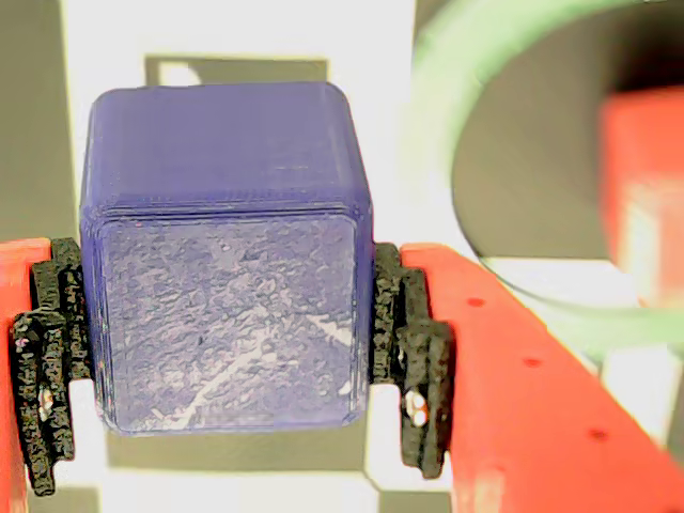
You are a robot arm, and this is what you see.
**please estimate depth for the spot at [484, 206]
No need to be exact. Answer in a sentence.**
The camera's distance to the spot at [484, 206] comes out to 14 cm.

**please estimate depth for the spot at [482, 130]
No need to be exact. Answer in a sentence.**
The camera's distance to the spot at [482, 130] comes out to 13 cm.

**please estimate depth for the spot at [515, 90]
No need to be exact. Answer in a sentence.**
The camera's distance to the spot at [515, 90] comes out to 13 cm.

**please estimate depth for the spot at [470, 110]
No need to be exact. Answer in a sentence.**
The camera's distance to the spot at [470, 110] comes out to 13 cm.

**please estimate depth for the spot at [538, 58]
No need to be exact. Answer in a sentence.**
The camera's distance to the spot at [538, 58] comes out to 13 cm.

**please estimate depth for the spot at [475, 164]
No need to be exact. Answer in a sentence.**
The camera's distance to the spot at [475, 164] comes out to 14 cm.

